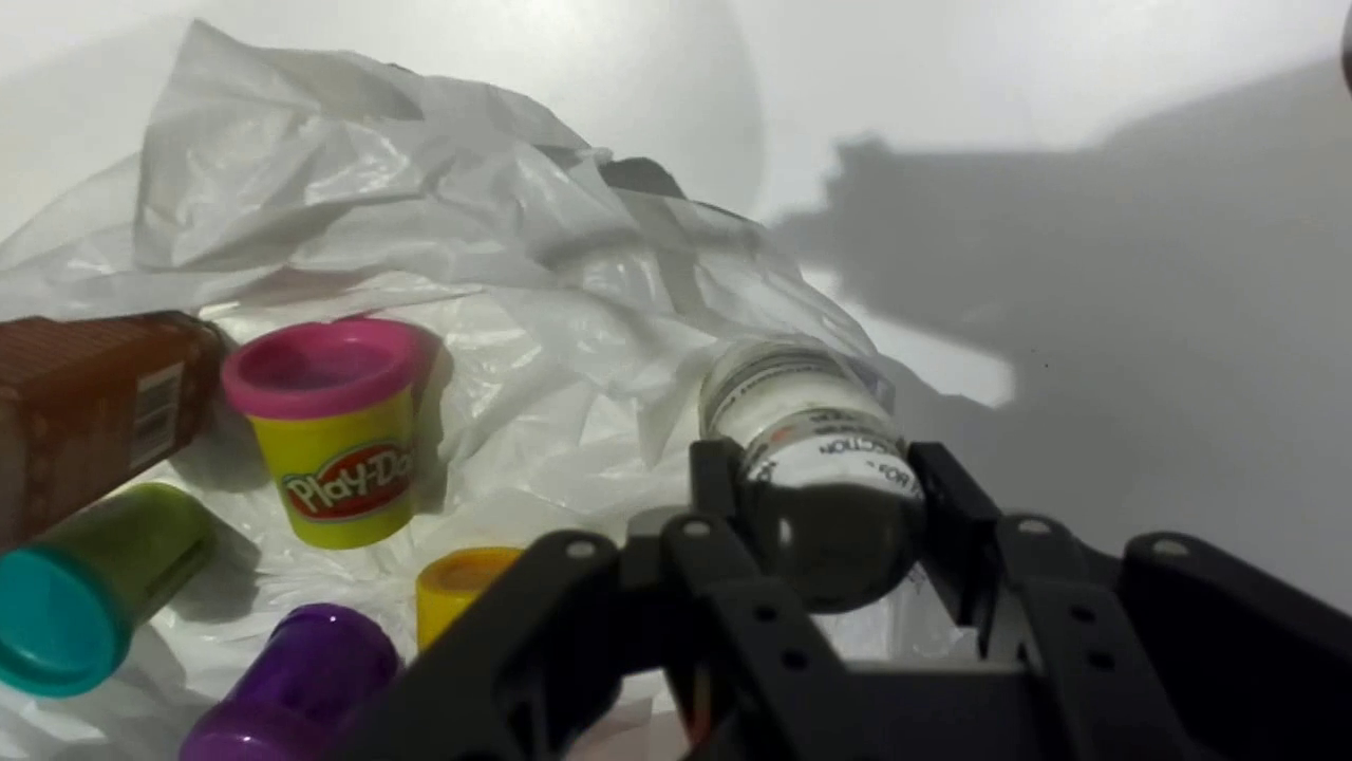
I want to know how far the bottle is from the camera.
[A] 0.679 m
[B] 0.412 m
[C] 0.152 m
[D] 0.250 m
C

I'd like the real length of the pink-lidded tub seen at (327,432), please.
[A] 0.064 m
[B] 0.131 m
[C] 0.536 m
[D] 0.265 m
A

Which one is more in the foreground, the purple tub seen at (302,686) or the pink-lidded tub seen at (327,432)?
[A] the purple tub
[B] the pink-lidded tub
B

